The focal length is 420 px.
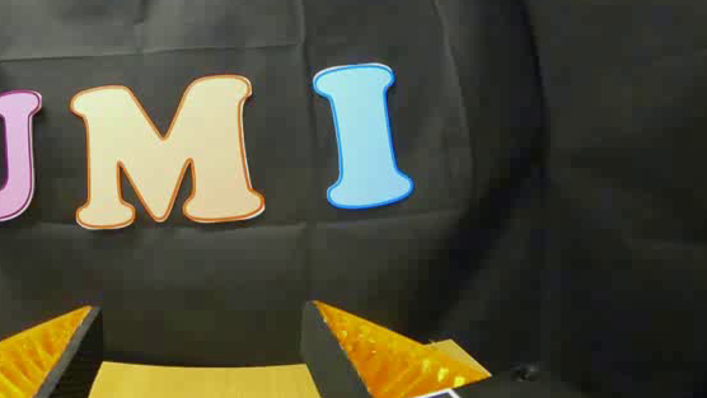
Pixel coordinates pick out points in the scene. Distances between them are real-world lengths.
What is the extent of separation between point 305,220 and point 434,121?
13.28 inches

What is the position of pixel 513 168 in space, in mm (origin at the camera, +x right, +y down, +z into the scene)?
(364, -65, 889)

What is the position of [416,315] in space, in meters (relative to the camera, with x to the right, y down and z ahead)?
(0.147, 0.269, 0.843)

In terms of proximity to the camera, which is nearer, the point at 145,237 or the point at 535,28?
the point at 145,237

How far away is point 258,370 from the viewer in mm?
756

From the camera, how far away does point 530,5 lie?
89.5cm

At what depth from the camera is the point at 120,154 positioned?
2.152 feet

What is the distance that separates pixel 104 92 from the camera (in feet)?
2.116

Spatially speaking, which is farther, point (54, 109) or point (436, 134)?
point (436, 134)

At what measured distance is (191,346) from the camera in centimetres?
72.3

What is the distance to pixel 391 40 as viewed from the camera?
2.630 feet

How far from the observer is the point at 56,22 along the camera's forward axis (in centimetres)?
61.7

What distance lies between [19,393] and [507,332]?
1.032 m

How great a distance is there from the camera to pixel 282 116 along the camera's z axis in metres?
0.738

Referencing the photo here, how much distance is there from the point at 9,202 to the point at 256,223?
0.483 meters

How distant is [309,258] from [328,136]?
0.253 meters

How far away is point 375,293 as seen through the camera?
804 millimetres

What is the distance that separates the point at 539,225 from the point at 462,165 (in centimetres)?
28.8

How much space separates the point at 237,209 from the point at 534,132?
0.691m

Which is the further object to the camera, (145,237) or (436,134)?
(436,134)

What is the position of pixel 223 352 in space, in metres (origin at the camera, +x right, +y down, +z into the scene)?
(-0.226, 0.345, 0.741)
